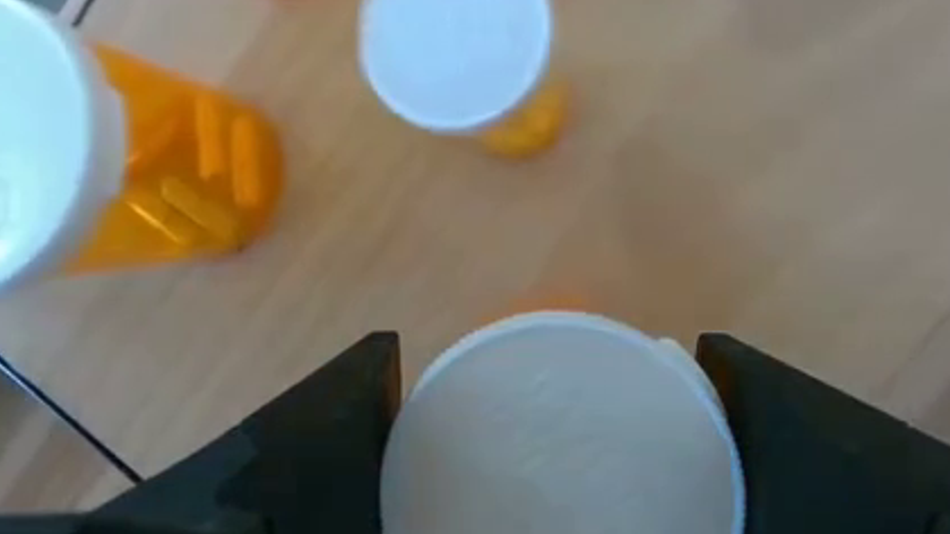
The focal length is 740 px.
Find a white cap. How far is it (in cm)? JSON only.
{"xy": [564, 480], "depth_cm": 8.6}
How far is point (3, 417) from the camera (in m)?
0.238
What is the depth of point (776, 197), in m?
0.149
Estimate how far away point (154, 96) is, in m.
0.127
